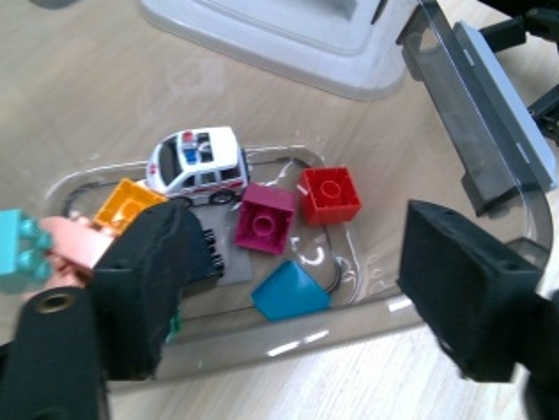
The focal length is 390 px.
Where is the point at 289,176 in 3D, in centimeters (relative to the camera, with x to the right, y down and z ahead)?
(0.7, -2.4, 27.8)

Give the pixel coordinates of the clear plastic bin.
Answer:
(453, 103)

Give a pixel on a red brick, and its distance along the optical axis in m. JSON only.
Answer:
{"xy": [331, 194], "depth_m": 0.263}

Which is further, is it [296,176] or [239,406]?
[296,176]

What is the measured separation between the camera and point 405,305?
0.109 m

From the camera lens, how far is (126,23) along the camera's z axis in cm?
31.9

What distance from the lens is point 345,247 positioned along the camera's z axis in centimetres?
26.3

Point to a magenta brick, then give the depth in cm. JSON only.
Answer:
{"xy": [268, 217], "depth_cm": 23.3}

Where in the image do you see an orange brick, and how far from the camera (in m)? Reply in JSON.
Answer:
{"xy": [126, 201], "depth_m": 0.227}

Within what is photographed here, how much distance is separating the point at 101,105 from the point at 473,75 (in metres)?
0.246

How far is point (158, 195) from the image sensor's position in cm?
22.9

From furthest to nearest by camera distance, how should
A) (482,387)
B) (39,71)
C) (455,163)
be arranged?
1. (39,71)
2. (482,387)
3. (455,163)

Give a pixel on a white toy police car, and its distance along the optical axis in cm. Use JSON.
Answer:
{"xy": [199, 163], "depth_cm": 22.4}

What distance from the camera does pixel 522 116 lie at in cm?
16.1

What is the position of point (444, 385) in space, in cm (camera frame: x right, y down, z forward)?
(9.9, 10.6, 23.5)

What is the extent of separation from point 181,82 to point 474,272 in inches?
10.91

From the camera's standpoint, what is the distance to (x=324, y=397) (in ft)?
0.731

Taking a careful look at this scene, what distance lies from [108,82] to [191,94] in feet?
0.214

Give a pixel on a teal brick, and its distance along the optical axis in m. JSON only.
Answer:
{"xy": [6, 250], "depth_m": 0.164}

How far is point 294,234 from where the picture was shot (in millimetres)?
262

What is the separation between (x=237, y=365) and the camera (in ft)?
0.342

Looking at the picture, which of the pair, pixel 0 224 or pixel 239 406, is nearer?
pixel 0 224

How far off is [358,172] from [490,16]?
0.764 feet
